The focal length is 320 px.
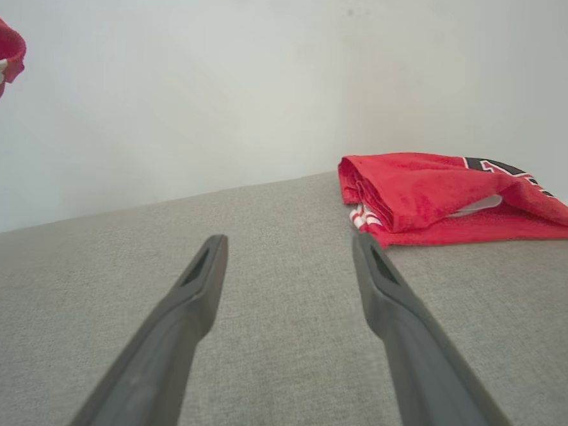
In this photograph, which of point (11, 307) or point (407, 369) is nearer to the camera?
point (407, 369)

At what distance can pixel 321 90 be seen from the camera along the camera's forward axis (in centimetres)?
53.9

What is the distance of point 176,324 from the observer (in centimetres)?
7.2

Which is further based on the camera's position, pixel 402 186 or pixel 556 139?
pixel 556 139

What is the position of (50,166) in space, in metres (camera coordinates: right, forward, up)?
(-0.393, 0.544, 0.078)

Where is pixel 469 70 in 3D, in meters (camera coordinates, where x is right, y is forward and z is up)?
(0.328, 0.547, 0.253)

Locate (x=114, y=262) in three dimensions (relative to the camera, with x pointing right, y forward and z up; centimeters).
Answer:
(-15.8, 29.5, -4.6)

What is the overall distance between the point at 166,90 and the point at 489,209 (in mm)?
484

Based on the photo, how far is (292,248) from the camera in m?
0.28

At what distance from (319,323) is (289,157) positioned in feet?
1.37

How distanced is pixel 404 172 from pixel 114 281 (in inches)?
11.31

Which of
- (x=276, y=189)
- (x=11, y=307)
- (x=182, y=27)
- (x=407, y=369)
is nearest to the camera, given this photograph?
(x=407, y=369)

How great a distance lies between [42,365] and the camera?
20.2 centimetres

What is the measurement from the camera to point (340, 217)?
1.036ft

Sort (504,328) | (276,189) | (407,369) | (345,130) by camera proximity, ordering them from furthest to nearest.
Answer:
(345,130), (276,189), (504,328), (407,369)

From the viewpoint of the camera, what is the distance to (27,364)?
20.4 cm

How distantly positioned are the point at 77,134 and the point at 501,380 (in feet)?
2.06

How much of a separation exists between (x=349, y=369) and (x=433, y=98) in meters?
0.54

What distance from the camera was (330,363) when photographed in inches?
7.08

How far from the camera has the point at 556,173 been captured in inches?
25.66

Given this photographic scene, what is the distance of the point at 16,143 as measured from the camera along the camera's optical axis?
524mm

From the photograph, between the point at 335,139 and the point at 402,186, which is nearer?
the point at 402,186

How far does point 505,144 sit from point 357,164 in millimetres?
468
